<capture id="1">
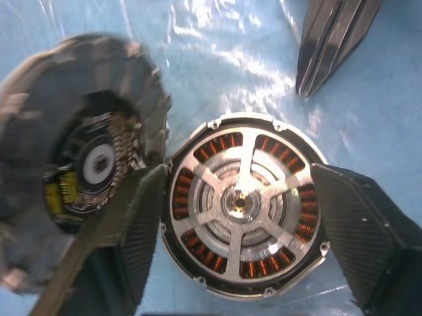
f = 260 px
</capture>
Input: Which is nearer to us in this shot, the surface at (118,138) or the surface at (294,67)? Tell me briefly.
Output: The surface at (118,138), by the look of it.
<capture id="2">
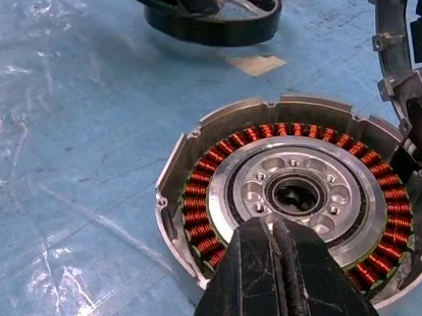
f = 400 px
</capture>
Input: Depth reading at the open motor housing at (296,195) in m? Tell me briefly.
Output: Around 0.147 meters.
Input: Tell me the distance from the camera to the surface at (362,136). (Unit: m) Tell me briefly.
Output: 0.160 meters, roughly.
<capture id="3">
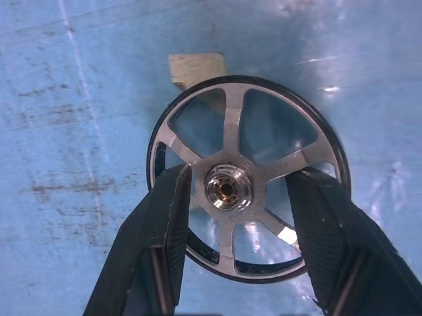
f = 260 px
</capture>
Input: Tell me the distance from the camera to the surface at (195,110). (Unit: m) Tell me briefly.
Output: That's 0.117 meters.
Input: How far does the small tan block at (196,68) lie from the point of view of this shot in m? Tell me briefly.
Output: Maybe 0.113 meters.
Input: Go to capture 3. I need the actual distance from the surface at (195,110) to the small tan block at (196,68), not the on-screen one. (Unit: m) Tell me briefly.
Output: Straight line: 0.018 meters.
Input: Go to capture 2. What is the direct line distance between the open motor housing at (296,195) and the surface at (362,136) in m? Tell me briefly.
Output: About 0.039 meters.
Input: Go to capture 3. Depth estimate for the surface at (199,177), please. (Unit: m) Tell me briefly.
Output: The surface at (199,177) sits about 0.110 meters away.
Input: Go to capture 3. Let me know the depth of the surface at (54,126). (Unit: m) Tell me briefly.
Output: 0.139 meters, roughly.
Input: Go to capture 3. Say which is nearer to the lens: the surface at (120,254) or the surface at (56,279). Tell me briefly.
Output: The surface at (120,254) is nearer the lens.
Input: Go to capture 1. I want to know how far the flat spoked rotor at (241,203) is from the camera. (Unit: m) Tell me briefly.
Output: 0.124 meters from the camera.
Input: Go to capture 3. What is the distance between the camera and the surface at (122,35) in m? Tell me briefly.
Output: 0.115 meters.
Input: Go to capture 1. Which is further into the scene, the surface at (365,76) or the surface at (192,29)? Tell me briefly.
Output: Farther: the surface at (192,29)
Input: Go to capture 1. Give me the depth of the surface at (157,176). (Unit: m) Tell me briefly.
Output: Looks like 0.089 meters.
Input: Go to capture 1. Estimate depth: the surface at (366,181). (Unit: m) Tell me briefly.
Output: 0.077 meters from the camera.
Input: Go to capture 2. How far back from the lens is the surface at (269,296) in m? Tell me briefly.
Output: Roughly 0.066 meters.
